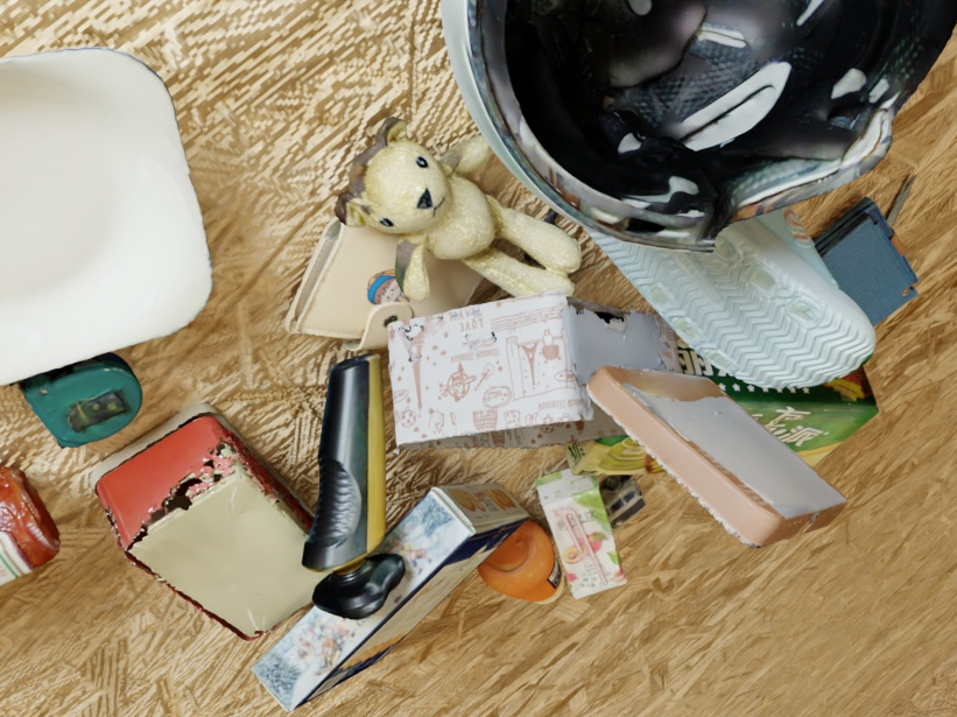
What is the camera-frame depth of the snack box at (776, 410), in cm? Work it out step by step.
Edges: (569, 446), (860, 428)
Actual size parallel to the image plane: about 23.7 cm
Size in pixels = sqrt((860 - 569)^2 + (446 - 428)^2) = 292 px
Focal length: about 1070 px
Distance = focal length * actual size / size in pixels = 1070 * 23.7 / 292 = 86.8 cm
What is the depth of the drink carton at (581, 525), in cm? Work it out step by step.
Edges: (561, 470), (601, 592)
Actual size parallel to the image plane: about 11.2 cm
Size in pixels = sqrt((601 - 561)^2 + (592 - 470)^2) = 128 px
Distance = focal length * actual size / size in pixels = 1070 * 11.2 / 128 = 93.6 cm
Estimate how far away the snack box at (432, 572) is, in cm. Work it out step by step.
Edges: (276, 701), (500, 484)
Actual size parallel to the image plane: about 23.3 cm
Size in pixels = sqrt((500 - 276)^2 + (701 - 484)^2) = 312 px
Distance = focal length * actual size / size in pixels = 1070 * 23.3 / 312 = 79.9 cm
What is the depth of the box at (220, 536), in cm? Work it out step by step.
Edges: (133, 443), (289, 618)
Actual size parallel to the image plane: about 14.9 cm
Size in pixels = sqrt((289 - 133)^2 + (618 - 443)^2) = 234 px
Distance = focal length * actual size / size in pixels = 1070 * 14.9 / 234 = 68.1 cm
